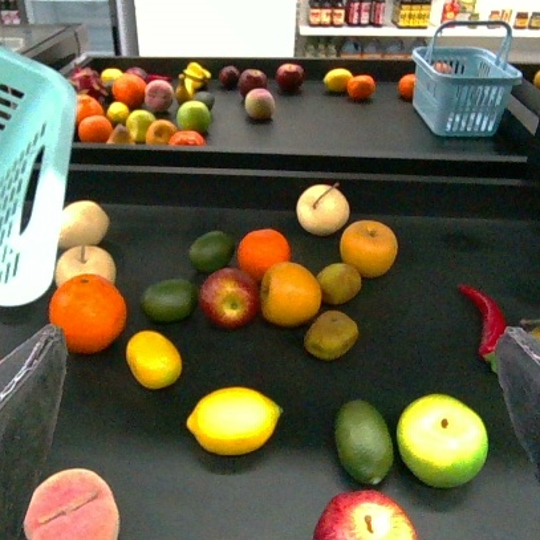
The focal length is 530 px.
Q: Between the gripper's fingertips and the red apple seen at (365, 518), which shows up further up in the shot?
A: In the shot, the gripper's fingertips appear further up.
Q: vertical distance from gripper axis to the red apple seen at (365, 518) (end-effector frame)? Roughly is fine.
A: The up/down offset of the red apple seen at (365, 518) from the tool axis, in the gripper frame, is 353 mm down.
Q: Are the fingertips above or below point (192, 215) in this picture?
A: The fingertips appear below point (192, 215) in the picture.
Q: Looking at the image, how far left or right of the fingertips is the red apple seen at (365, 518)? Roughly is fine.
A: Measured left/right from the fingertips, the red apple seen at (365, 518) sits 100 mm to the right.
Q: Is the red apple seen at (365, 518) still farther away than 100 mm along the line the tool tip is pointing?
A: Yes.
